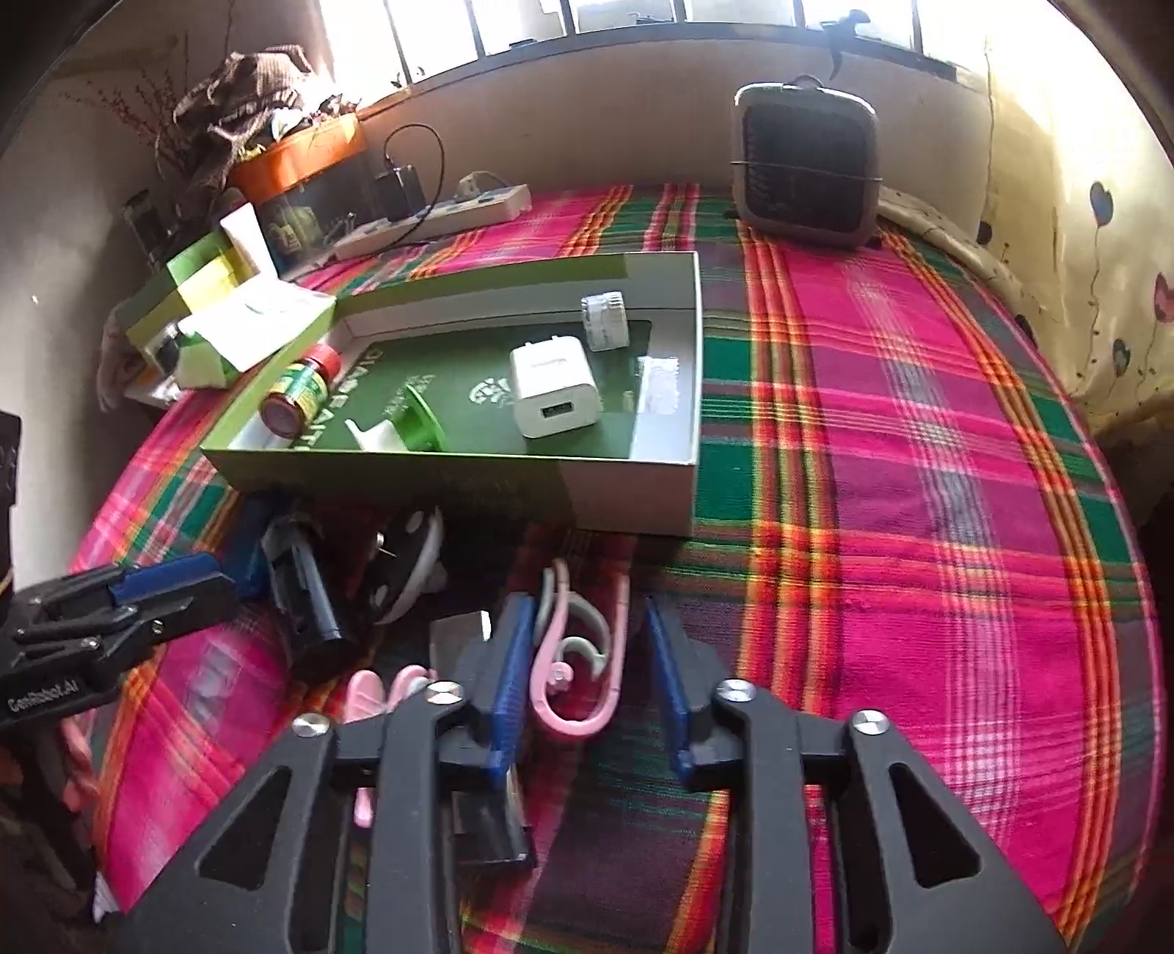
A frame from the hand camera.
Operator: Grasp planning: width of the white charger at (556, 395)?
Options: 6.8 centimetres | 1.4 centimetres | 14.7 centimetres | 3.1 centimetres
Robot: 3.1 centimetres
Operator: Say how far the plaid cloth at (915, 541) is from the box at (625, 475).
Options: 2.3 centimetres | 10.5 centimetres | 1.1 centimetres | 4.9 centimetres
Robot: 10.5 centimetres
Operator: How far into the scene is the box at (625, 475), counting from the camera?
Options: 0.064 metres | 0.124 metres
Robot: 0.124 metres
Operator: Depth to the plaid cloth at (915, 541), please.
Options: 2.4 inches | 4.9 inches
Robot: 4.9 inches
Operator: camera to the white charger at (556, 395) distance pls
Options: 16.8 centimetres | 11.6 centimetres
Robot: 16.8 centimetres
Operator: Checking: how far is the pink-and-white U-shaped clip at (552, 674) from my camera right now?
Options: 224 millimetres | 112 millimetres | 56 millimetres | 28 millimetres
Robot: 112 millimetres
